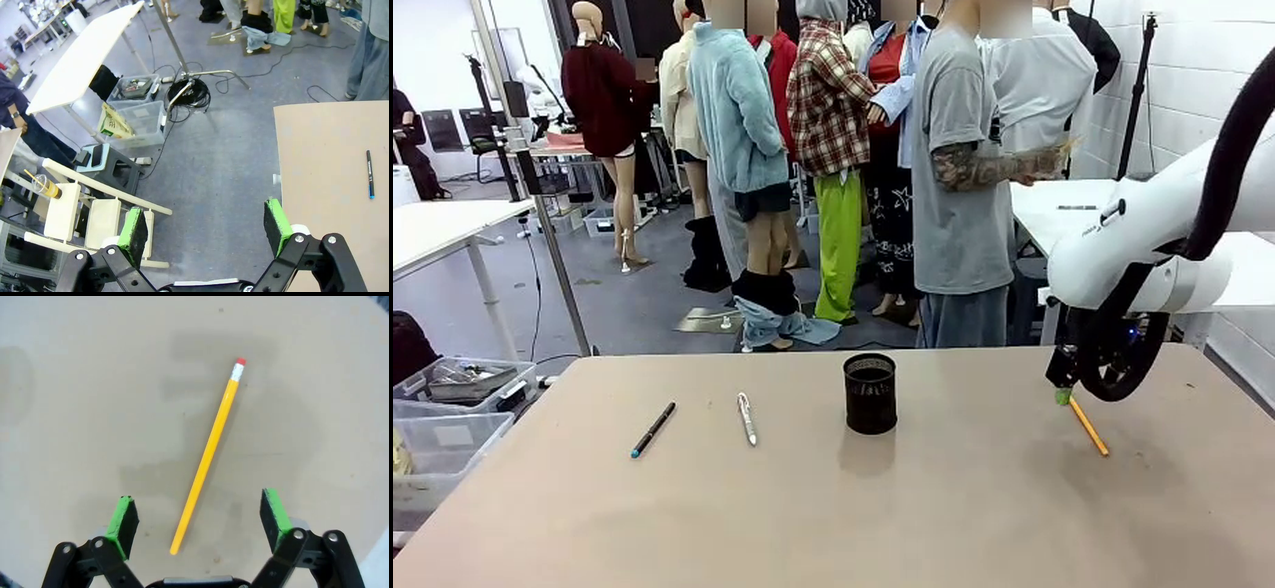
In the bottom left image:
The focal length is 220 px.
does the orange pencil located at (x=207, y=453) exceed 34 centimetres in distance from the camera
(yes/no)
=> No
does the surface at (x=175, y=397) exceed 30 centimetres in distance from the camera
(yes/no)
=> No
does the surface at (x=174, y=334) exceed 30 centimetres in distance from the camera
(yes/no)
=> No
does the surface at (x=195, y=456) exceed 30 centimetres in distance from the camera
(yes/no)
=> No
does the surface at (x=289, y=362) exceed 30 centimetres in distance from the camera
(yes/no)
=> No
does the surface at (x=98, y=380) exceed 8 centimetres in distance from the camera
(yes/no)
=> Yes
